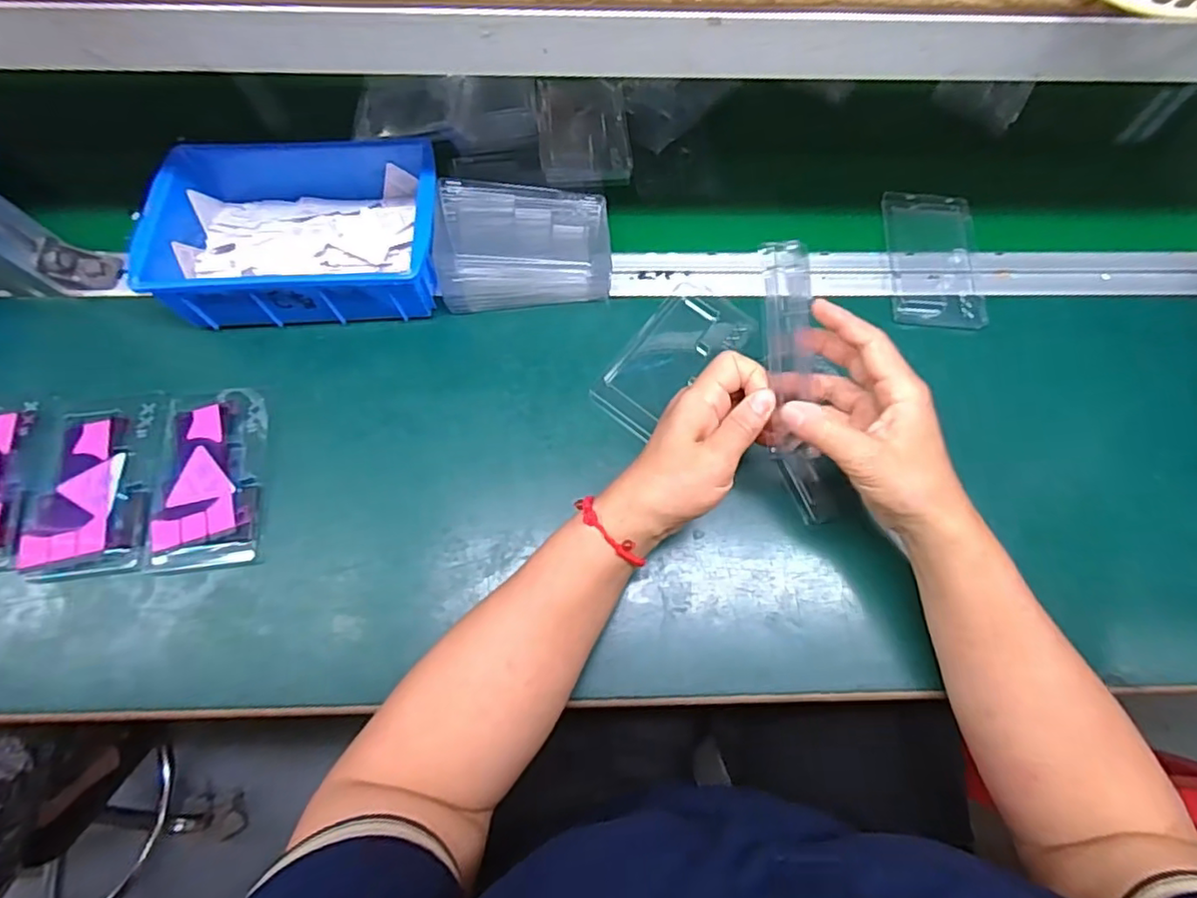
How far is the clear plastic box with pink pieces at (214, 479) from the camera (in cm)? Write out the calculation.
Edges: (221, 391), (203, 567)
Real size ≈ 12.5 cm
Size in pixels = √((221 − 203)² + (567 − 391)²) = 177 px
Focal length ≈ 620 px
Depth = focal length × real size ÷ size in pixels = 620 × 12.5 ÷ 177 = 43.8 cm
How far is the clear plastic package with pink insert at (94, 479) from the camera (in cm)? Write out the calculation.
Edges: (97, 412), (72, 576)
Real size ≈ 11.6 cm
Size in pixels = √((97 − 72)² + (576 − 412)²) = 166 px
Depth = focal length × real size ÷ size in pixels = 620 × 11.6 ÷ 166 = 43.3 cm
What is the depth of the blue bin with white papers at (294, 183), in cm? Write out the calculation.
Edges: (129, 242), (433, 234)
Real size ≈ 23.7 cm
Size in pixels = √((433 − 129)² + (242 − 234)²) = 304 px
Depth = focal length × real size ÷ size in pixels = 620 × 23.7 ÷ 304 = 48.3 cm
